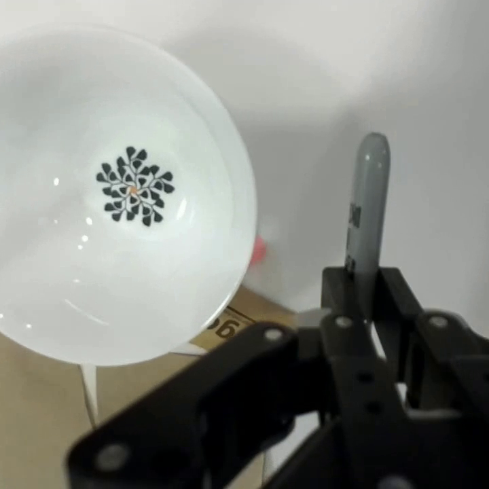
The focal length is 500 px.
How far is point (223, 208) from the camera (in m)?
0.239
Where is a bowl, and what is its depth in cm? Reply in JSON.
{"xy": [56, 272], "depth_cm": 25.7}
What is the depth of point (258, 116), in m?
0.264
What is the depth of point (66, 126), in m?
0.251
